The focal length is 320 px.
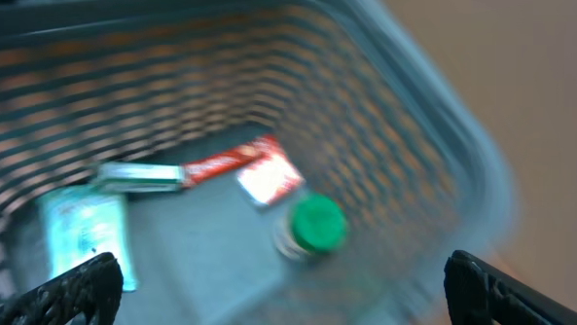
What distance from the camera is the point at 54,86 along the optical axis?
0.809 ft

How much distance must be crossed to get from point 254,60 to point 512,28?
14.14 inches

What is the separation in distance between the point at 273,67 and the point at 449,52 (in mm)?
313

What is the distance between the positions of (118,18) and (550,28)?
493 mm

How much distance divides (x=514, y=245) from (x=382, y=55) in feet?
1.59

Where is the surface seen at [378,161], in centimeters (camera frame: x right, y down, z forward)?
(10.3, -0.2, 36.4)

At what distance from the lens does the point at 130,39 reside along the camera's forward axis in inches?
9.76

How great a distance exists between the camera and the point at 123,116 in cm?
31.8

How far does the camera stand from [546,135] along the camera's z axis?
0.46 meters

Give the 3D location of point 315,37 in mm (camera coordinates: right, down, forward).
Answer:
(30, -136, 342)

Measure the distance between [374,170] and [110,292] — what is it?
12.68 inches

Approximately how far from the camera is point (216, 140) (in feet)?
1.50

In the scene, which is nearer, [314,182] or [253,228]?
[253,228]

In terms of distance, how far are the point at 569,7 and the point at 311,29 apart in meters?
0.32

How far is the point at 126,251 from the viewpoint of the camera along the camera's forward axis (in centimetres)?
36.6

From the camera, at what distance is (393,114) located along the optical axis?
33.1 cm

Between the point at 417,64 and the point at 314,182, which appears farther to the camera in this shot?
the point at 314,182

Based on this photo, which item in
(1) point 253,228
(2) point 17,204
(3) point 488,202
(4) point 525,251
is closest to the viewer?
(3) point 488,202

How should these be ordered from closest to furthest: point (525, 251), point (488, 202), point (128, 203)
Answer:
point (488, 202), point (128, 203), point (525, 251)

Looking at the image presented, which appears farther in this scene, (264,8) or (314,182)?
(314,182)

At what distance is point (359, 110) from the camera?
1.178 ft

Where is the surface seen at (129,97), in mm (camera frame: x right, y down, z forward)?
(-154, -63, 302)

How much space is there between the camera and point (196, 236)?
399 mm
